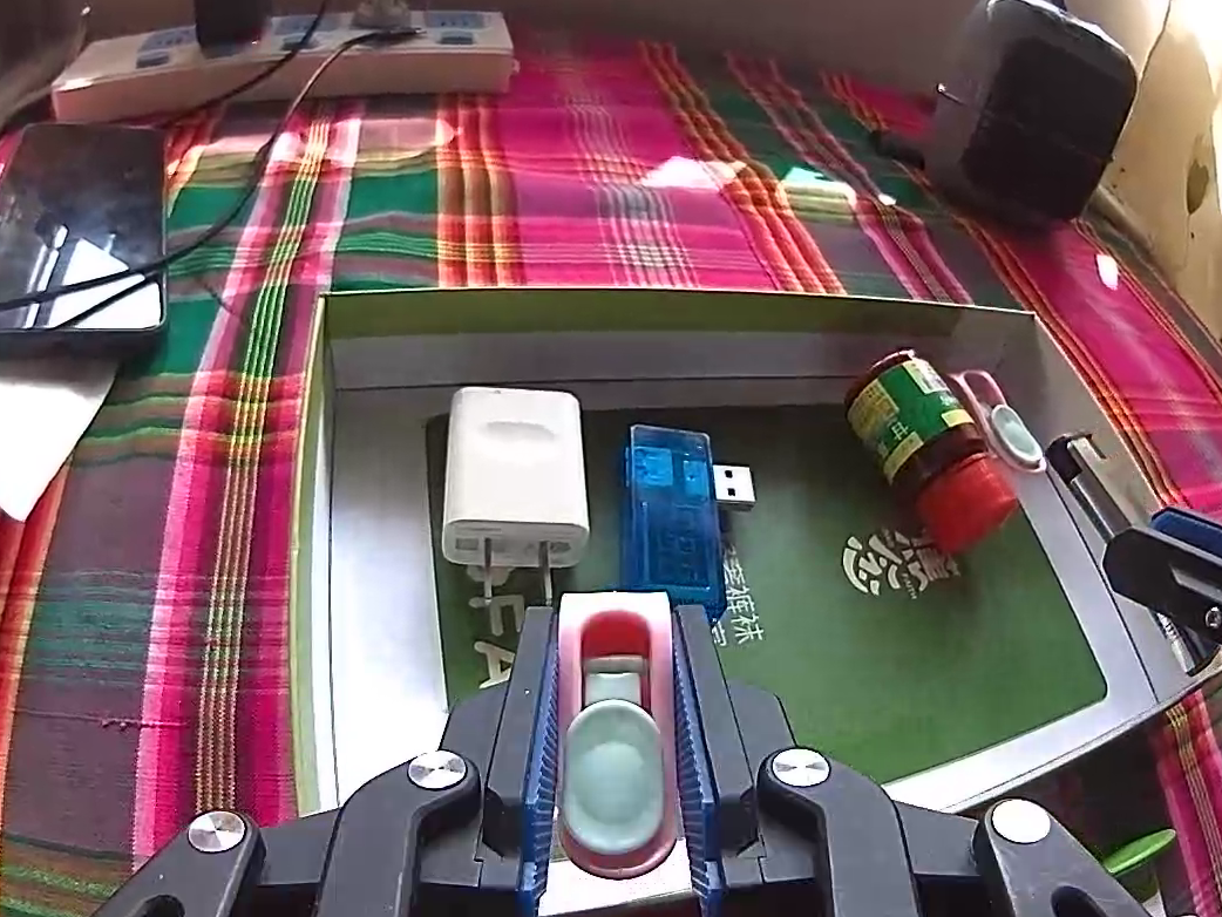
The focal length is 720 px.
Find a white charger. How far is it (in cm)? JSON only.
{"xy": [513, 476], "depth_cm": 16.3}
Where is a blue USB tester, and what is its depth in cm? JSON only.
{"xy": [671, 505], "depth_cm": 17.1}
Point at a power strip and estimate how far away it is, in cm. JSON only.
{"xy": [282, 63], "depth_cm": 29.6}
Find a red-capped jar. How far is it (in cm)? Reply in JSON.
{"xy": [932, 445], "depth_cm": 18.5}
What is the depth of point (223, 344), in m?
0.200
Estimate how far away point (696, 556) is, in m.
0.164
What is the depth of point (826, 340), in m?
0.217
